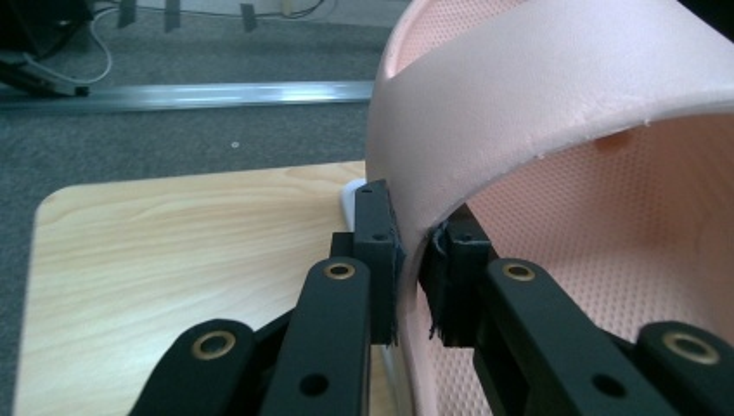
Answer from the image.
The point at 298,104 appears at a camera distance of 124.5 centimetres.
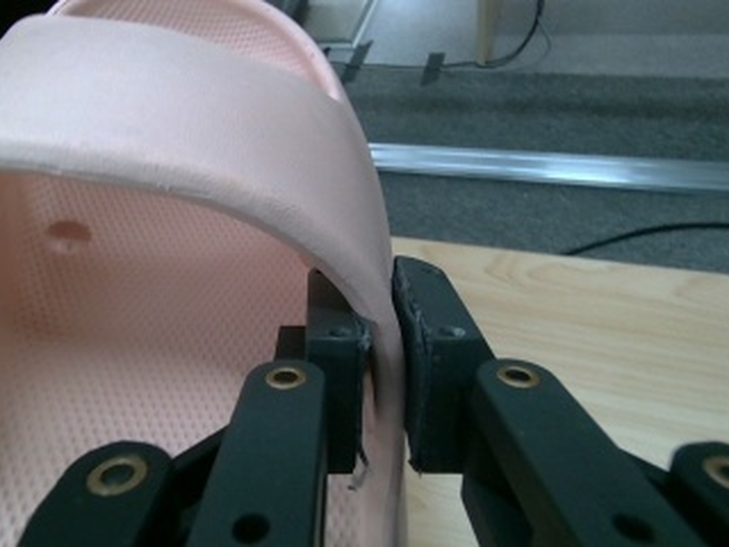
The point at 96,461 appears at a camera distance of 5.6 centimetres.
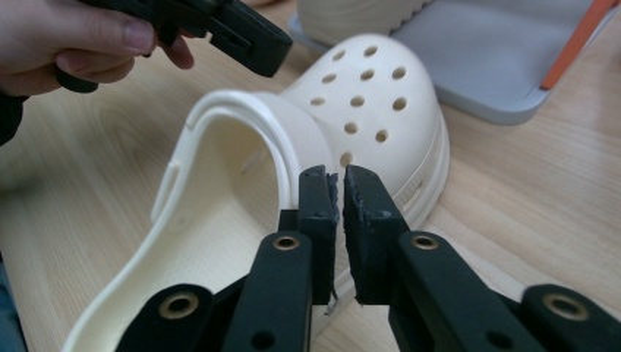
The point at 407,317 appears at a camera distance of 6.8 centimetres.
